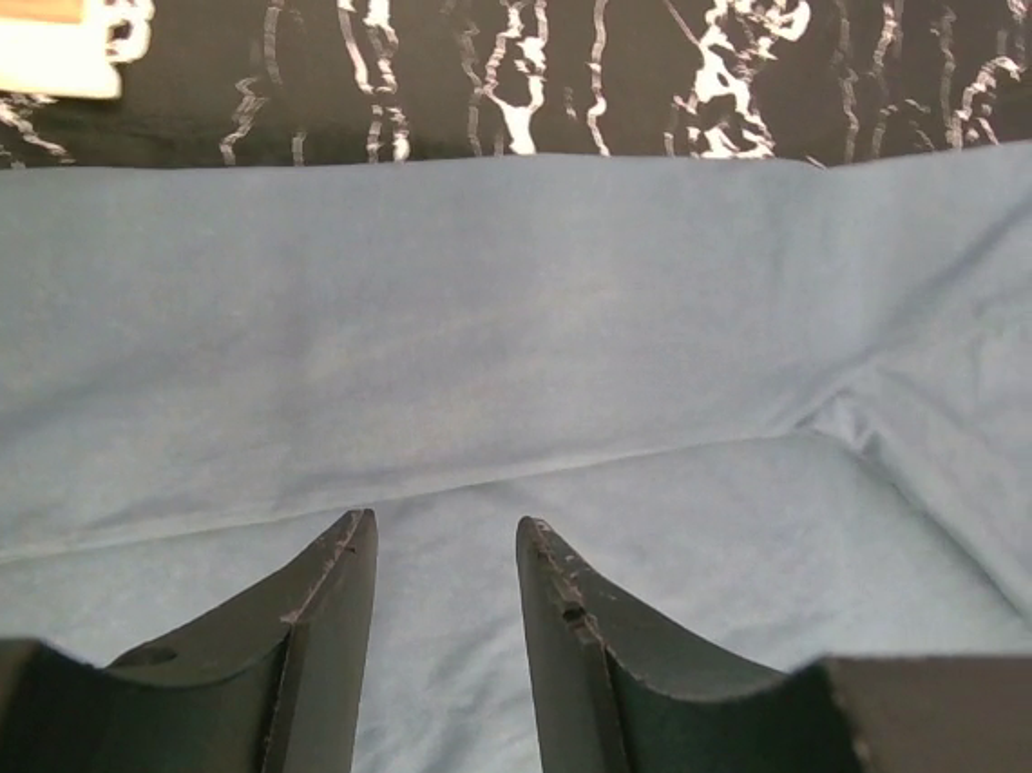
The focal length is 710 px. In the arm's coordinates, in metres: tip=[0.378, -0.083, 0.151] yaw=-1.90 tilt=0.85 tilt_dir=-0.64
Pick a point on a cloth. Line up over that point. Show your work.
Cloth: pixel (748, 375)
Going straight down, the gripper lands at: (336, 465)
Gap right in the picture ≈ 0.192 m
Gap up in the picture ≈ 0.039 m
Picture right, in the arm's axes = (cos(yaw), sin(yaw)) = (cos(-1.90), sin(-1.90)) = (-0.323, -0.946)
Picture up, in the arm's axes = (-sin(yaw), cos(yaw)) = (0.946, -0.323)
Move = gap right × picture right + gap up × picture up = 0.192 × (-0.323, -0.946) + 0.039 × (0.946, -0.323) = (-0.025, -0.194) m
Target = tip + move = (0.378, -0.083) + (-0.025, -0.194) = (0.353, -0.277) m
Length of the move = √((-0.025)² + (-0.194)²) = 0.196 m
Lined up before moving (within 0.02 m)? 0.196 ≥ 0.02, so no
